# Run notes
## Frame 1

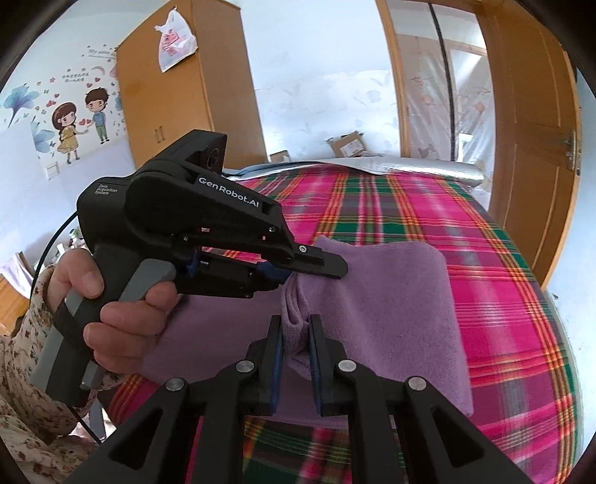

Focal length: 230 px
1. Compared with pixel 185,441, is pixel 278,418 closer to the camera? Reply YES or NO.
NO
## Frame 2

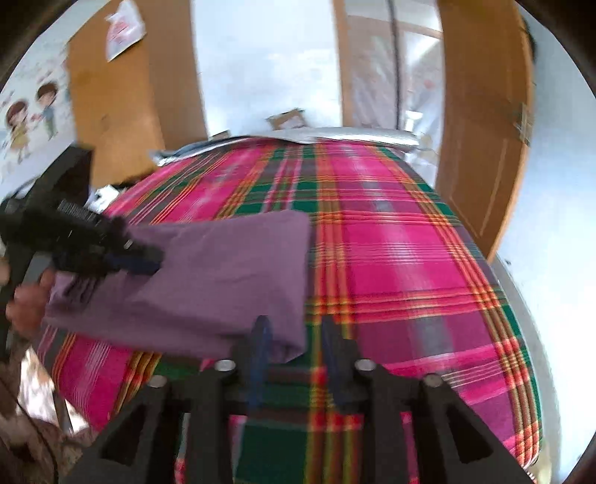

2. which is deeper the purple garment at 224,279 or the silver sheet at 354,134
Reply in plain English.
It's the silver sheet.
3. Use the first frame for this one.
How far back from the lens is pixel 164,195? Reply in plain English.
I'd estimate 88 mm.
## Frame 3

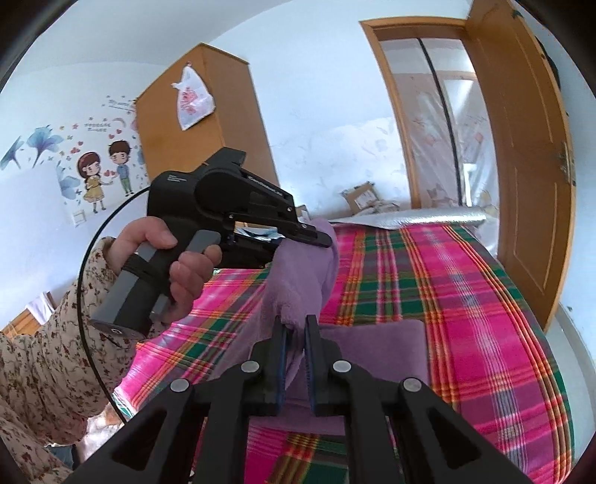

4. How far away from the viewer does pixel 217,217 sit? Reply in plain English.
Estimated at 185 mm.
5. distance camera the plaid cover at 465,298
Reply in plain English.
That's 296 mm.
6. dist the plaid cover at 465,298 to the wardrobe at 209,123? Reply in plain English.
That's roughly 1381 mm.
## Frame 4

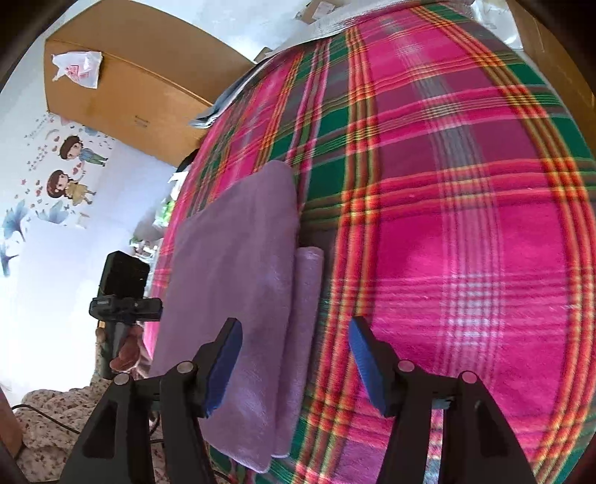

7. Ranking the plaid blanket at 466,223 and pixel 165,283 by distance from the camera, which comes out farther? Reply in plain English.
It's pixel 165,283.
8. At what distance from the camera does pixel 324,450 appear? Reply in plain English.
The camera is 104 mm from pixel 324,450.
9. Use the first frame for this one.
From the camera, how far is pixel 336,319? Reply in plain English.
I'd estimate 131 mm.
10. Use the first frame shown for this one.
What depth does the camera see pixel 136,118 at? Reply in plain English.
Somewhere near 1034 mm.
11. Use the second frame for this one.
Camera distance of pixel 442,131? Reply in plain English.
It's about 1310 mm away.
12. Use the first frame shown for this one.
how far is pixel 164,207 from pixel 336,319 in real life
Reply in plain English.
Estimated: 112 mm.
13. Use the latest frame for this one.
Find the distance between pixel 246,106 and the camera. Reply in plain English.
It's roughly 431 mm from the lens.
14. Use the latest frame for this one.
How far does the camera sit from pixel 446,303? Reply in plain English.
Estimated at 91 mm.
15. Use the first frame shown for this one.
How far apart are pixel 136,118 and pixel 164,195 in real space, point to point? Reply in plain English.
Roughly 1675 mm in a straight line.
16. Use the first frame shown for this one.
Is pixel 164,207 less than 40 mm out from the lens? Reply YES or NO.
NO
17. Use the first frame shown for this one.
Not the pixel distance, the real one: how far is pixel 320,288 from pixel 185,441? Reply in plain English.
Around 118 mm.
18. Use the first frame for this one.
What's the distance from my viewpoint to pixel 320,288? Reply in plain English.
Roughly 148 mm from the viewpoint.
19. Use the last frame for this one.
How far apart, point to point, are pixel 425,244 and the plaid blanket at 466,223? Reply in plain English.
Approximately 26 mm.
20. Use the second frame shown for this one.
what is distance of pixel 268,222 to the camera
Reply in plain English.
It's about 211 mm away.
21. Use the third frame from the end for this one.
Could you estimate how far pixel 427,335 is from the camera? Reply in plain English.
138 mm.
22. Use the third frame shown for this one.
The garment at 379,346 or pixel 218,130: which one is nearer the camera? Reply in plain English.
Going with the garment at 379,346.
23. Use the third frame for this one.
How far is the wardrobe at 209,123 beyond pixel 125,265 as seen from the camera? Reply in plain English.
942 mm farther.
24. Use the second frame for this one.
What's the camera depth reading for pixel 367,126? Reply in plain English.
Pixel 367,126 sits about 1470 mm away.
